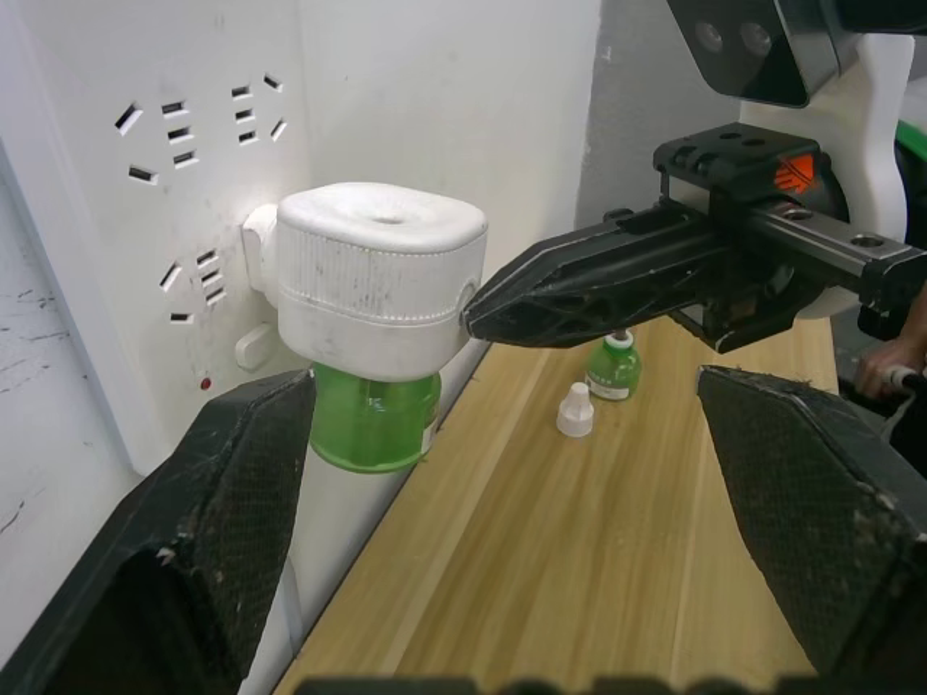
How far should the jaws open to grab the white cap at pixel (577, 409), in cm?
About 2.8 cm
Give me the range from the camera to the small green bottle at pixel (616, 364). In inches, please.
About 18.4 in
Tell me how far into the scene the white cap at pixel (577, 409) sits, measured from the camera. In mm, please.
About 437 mm
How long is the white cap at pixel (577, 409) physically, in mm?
About 42 mm
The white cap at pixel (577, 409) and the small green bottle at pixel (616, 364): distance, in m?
About 0.059 m
